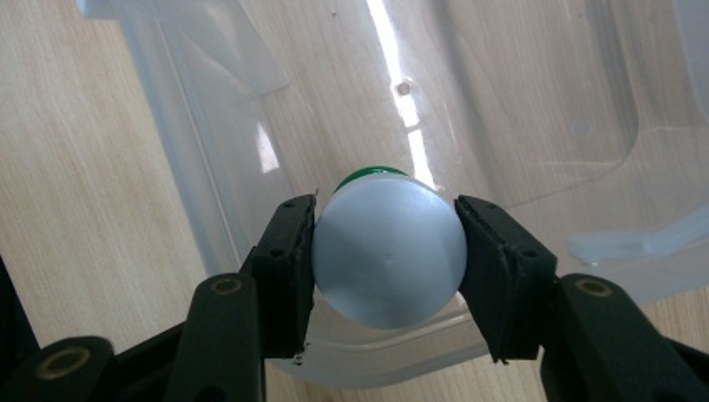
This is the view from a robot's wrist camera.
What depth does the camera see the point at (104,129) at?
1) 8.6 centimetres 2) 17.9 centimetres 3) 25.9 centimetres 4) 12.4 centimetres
2) 17.9 centimetres
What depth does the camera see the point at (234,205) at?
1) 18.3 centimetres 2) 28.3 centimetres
1) 18.3 centimetres
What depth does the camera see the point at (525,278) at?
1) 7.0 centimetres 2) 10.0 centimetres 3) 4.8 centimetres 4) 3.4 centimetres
1) 7.0 centimetres
